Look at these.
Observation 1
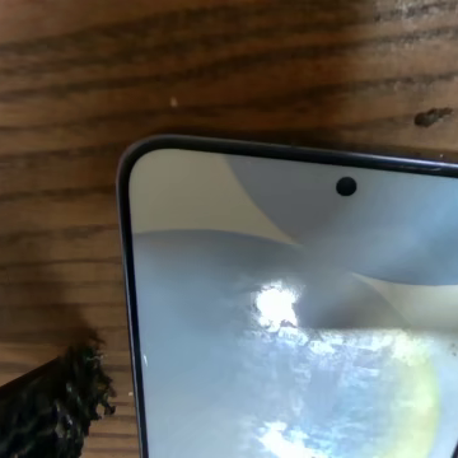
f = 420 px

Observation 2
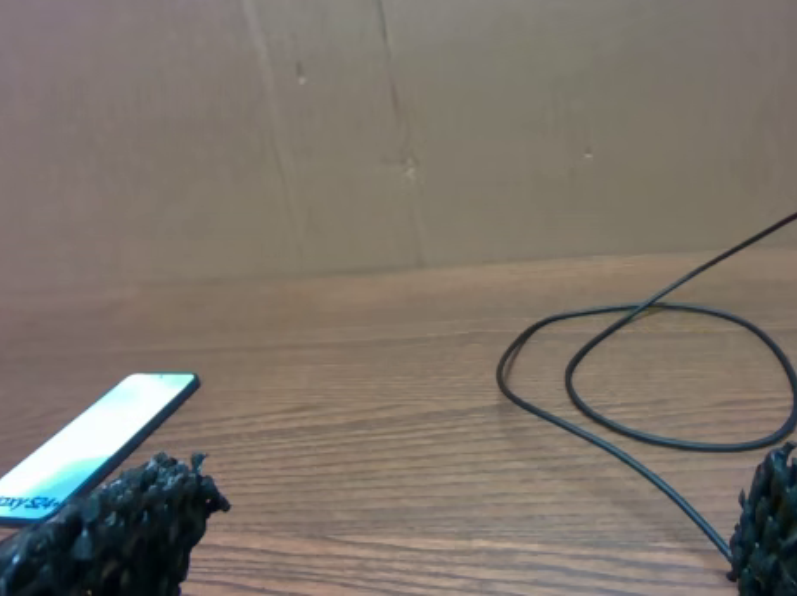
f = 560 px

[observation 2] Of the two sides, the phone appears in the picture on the left.
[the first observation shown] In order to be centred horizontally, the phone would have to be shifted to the left.
